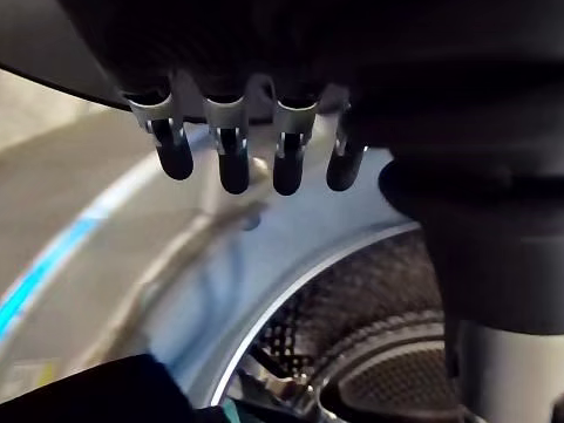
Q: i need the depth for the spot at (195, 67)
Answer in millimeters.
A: It's 90 millimeters away.
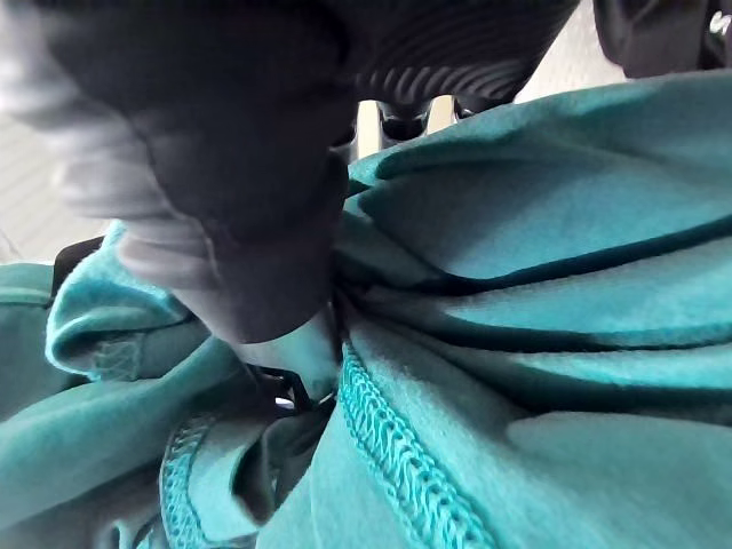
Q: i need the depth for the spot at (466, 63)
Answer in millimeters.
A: It's 62 millimeters away.
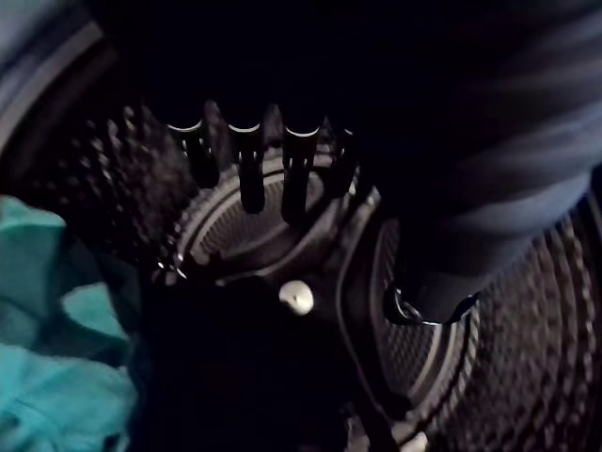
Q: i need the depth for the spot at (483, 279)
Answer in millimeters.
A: It's 81 millimeters away.
